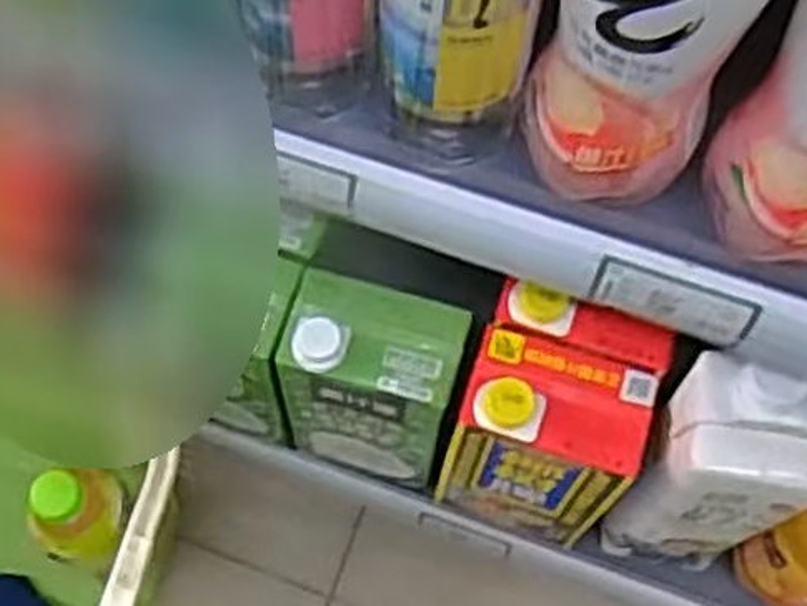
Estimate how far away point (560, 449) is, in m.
0.616
